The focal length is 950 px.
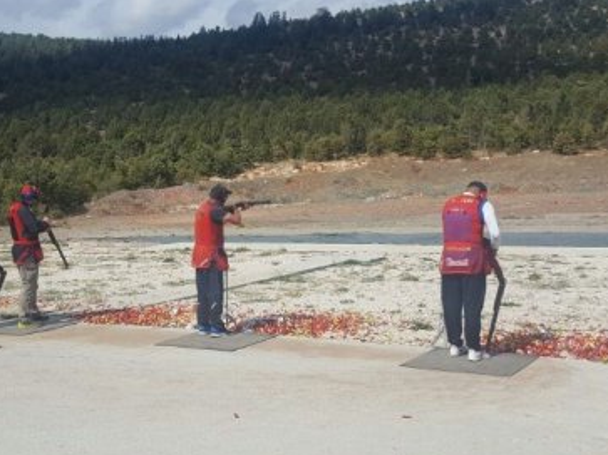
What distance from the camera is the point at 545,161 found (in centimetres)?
4953

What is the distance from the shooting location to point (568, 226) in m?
30.0

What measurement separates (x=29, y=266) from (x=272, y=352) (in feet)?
11.8

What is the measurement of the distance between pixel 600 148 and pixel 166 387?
46.6m

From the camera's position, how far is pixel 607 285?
15.1 metres

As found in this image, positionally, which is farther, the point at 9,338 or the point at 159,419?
the point at 9,338

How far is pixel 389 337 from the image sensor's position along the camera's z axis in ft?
34.4

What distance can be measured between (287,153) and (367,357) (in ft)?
162

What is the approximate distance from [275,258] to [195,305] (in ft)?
24.9

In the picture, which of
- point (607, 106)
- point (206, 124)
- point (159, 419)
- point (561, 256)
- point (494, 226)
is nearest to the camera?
point (159, 419)

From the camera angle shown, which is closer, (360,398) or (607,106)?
(360,398)

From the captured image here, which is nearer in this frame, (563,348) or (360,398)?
(360,398)

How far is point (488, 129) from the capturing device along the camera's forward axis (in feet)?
179

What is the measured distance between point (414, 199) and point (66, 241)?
1905cm

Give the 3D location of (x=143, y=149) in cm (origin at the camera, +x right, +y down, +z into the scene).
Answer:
(-1088, -527, 6423)

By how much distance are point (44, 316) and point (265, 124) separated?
56.4 m

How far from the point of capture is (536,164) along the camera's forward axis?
161ft

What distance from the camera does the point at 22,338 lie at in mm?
10755

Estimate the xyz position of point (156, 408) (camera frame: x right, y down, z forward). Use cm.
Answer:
(-112, 139, 729)

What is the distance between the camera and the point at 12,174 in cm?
4817

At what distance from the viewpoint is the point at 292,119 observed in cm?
6821

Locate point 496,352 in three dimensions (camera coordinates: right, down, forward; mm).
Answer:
(1864, 1207, 9317)

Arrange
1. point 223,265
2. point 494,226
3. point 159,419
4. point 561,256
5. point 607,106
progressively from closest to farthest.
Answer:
1. point 159,419
2. point 494,226
3. point 223,265
4. point 561,256
5. point 607,106
